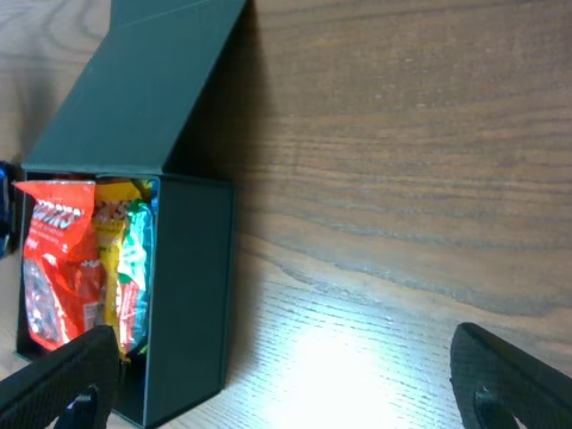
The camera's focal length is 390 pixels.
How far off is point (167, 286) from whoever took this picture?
26.6 cm
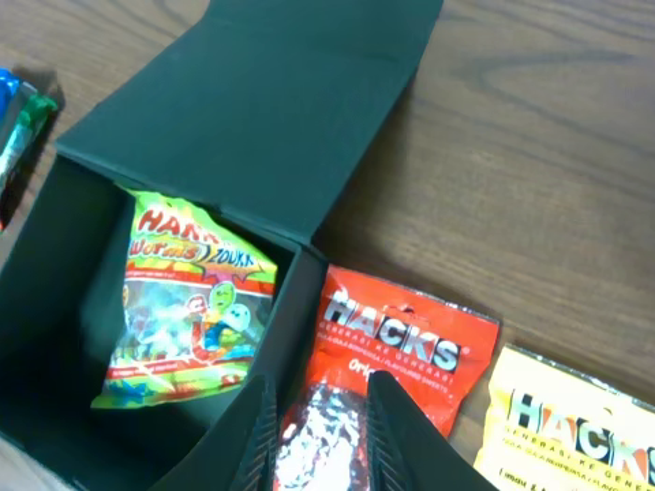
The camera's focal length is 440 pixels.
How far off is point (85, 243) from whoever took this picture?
35.0 cm
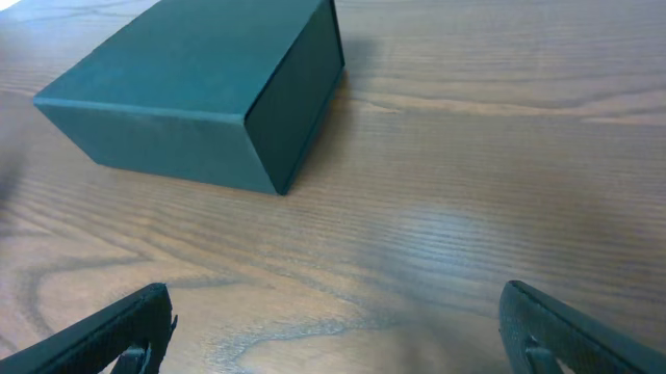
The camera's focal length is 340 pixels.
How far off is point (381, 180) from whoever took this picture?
26.3 cm
